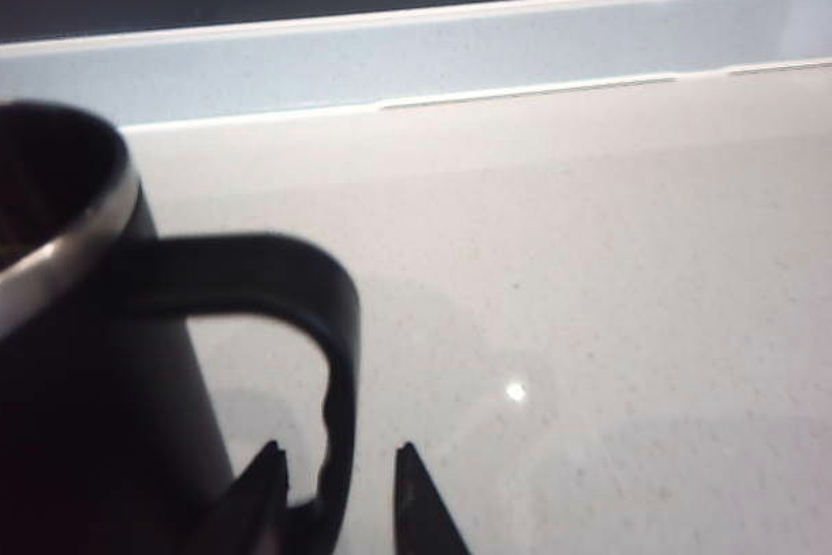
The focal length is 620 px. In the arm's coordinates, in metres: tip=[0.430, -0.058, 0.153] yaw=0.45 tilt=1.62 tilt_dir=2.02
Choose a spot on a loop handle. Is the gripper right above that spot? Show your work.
Loop handle: at (334, 321)
Where the gripper would land: (344, 466)
Error right in the image: about 0.001 m
Error up in the image: about 0.000 m
Image right, in the arm's axes = (cos(yaw), sin(yaw)) = (cos(0.45), sin(0.45)) = (0.900, 0.435)
Image up, in the arm's axes = (-sin(yaw), cos(yaw)) = (-0.435, 0.900)
Move = error right * image right + error up * image up = 0.001 * (0.900, 0.435) + 0.000 * (-0.435, 0.900) = (0.001, 0.000) m
Goal = tip + move = (0.430, -0.058) + (0.001, 0.000) = (0.431, -0.058) m
Length of the move = sqrt(0.001^2 + 0.000^2) = 0.001 m
Lined up (within 0.02 m)? 0.001 < 0.02, so yes
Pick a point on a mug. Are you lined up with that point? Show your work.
Mug: at (52, 352)
Where the gripper would land: (344, 466)
Error right in the image: about -0.032 m
Error up in the image: about -0.008 m (measured parallel to the ground, though from here the point appears above the landing spot)
Image right, in the arm's axes = (cos(yaw), sin(yaw)) = (cos(0.45), sin(0.45)) = (0.900, 0.435)
Image up, in the arm's axes = (-sin(yaw), cos(yaw)) = (-0.435, 0.900)
Move = error right * image right + error up * image up = -0.032 * (0.900, 0.435) + (-0.008) * (-0.435, 0.900) = (-0.025, -0.021) m
Goal = tip + move = (0.430, -0.058) + (-0.025, -0.021) = (0.405, -0.079) m
Length of the move = sqrt((-0.025)^2 + (-0.021)^2) = 0.033 m
Lined up (within 0.02 m)? 0.033 >= 0.02, so no
